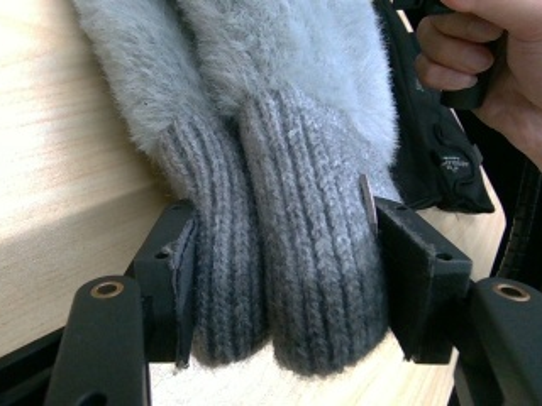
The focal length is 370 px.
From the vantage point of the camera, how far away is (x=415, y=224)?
0.084 m

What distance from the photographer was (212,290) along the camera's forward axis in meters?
0.083

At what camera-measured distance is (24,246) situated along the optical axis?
96 mm

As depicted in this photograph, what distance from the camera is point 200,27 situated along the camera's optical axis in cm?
9.4

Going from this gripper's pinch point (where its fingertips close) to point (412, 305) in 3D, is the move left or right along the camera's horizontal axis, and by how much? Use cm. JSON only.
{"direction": "right", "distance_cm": 2.6}

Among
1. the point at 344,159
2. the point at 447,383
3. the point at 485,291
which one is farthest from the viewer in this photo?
the point at 447,383

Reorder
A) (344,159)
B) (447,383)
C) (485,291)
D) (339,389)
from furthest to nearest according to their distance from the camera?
(447,383)
(339,389)
(344,159)
(485,291)

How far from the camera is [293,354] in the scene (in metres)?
0.082

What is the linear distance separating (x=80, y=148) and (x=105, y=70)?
28 millimetres

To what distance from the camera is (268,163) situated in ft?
0.285

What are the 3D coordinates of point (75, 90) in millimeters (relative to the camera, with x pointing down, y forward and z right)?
(-38, 121, -66)

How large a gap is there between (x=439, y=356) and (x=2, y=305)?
104 millimetres

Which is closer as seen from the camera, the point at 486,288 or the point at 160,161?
the point at 486,288

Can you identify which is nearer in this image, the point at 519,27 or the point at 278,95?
the point at 278,95

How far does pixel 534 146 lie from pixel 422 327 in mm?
195

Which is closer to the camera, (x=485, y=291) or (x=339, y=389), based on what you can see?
(x=485, y=291)

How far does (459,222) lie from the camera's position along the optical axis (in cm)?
32.1

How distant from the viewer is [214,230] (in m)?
0.087

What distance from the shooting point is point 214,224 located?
8.8cm

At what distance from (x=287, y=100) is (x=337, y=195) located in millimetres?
26

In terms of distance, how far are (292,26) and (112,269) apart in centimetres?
8.6

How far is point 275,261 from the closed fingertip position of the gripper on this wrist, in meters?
0.030

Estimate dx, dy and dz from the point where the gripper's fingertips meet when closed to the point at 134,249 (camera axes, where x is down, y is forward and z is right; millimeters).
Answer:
(8, 4, -48)

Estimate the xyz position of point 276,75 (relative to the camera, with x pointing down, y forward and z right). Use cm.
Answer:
(-3.2, 9.2, 0.1)

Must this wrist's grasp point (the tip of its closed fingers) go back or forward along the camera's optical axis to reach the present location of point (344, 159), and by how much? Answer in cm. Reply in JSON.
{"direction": "back", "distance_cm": 2.4}

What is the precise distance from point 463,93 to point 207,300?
20.3cm

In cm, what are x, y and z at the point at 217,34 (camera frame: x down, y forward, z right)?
(-4.3, 9.2, -1.4)
